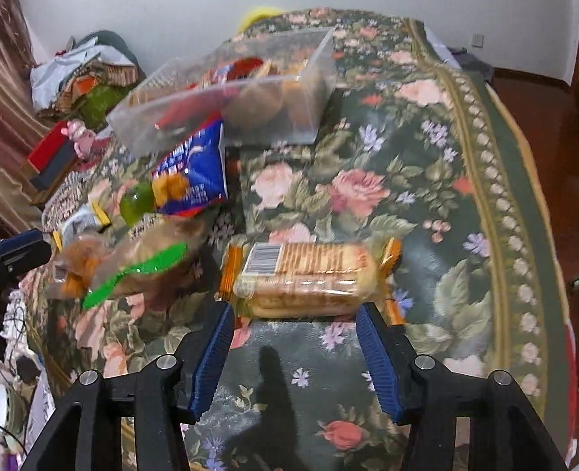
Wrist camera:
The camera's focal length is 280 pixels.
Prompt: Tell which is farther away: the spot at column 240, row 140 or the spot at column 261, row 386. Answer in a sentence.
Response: The more distant is the spot at column 240, row 140.

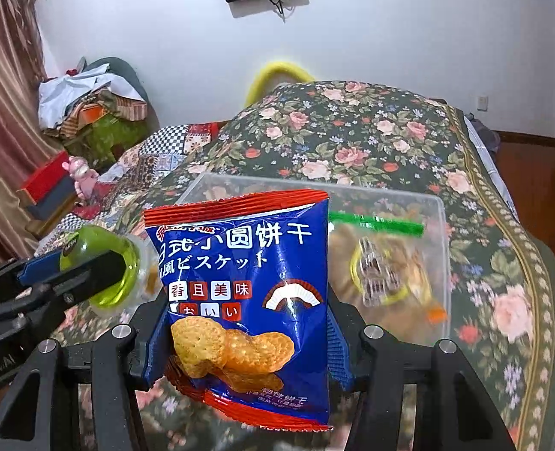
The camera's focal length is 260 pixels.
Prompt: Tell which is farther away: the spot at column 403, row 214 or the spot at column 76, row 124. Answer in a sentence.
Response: The more distant is the spot at column 76, row 124.

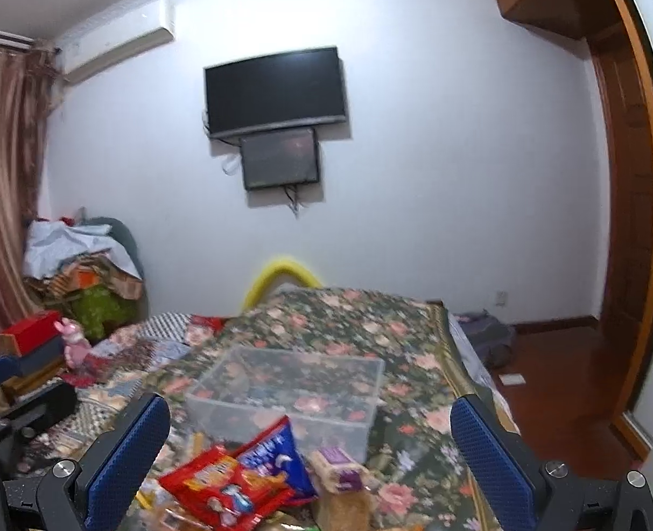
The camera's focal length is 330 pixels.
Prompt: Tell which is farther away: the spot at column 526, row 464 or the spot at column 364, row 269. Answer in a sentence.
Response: The more distant is the spot at column 364, row 269.

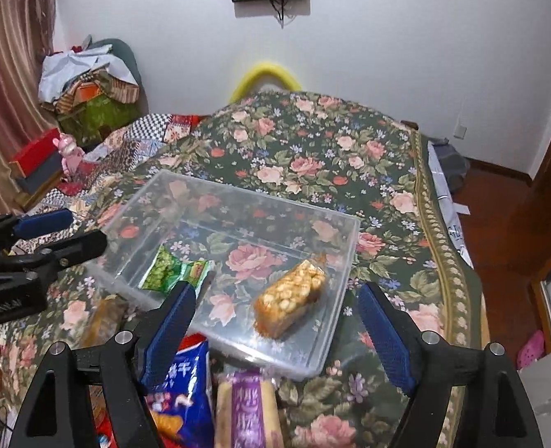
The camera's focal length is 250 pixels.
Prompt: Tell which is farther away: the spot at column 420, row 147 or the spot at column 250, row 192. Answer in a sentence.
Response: The more distant is the spot at column 420, row 147.

